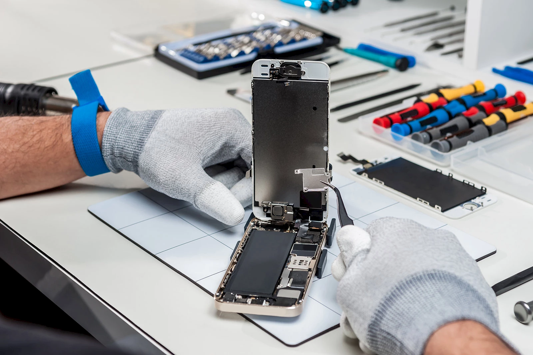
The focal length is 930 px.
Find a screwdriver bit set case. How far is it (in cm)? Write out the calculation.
Pixel: (244, 47)
Edge pixels: (158, 58), (338, 37)
Apparent size = √((338 − 158)² + (58 − 37)²) = 181 px
Actual size ≈ 18.8 cm
Depth = focal length × actual size ÷ apparent size = 930 × 18.8 ÷ 181 = 96.6 cm
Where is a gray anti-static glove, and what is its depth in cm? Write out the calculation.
Pixel: (186, 155)
Edge pixels: (105, 127), (251, 179)
Apparent size = √((251 − 105)² + (179 − 127)²) = 155 px
Actual size ≈ 11.1 cm
Depth = focal length × actual size ÷ apparent size = 930 × 11.1 ÷ 155 = 66.6 cm
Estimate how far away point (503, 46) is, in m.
0.894
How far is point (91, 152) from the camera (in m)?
0.680
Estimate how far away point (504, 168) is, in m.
0.693
